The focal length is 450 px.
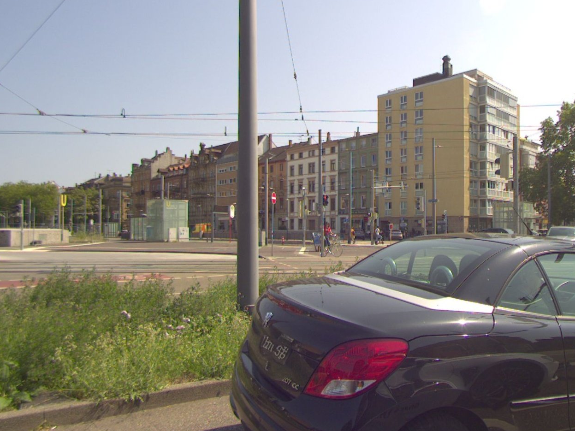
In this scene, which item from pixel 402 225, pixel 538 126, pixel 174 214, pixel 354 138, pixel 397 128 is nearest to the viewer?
pixel 174 214

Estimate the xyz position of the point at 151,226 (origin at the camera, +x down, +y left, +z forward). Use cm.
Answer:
(105, 1397, 4906)

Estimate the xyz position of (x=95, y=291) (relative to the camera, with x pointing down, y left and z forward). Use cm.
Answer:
(92, 238, 601)

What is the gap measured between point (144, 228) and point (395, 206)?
127 ft

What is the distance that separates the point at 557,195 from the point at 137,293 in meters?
63.1

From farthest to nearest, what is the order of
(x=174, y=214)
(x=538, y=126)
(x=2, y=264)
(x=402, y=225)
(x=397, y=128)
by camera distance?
1. (x=397, y=128)
2. (x=538, y=126)
3. (x=402, y=225)
4. (x=174, y=214)
5. (x=2, y=264)

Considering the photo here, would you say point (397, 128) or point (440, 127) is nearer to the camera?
point (440, 127)

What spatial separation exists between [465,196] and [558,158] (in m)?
13.0

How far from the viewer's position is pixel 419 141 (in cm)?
6804

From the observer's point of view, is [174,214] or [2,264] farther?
[174,214]

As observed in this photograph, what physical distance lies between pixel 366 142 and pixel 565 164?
31.0m

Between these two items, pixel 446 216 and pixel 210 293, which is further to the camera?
pixel 446 216

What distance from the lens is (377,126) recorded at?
74149mm

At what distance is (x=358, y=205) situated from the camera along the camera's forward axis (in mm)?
77328

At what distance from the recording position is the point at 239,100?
613 cm

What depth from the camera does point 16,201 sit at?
3495 centimetres

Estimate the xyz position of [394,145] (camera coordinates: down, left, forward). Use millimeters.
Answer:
(-10798, -17157, 71623)

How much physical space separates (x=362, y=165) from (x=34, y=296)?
7288 centimetres

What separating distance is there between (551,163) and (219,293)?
63.8 m

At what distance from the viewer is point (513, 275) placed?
2.71m

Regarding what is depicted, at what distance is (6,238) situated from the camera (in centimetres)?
3811

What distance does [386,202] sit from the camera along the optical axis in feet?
239

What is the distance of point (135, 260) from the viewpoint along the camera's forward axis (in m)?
20.1
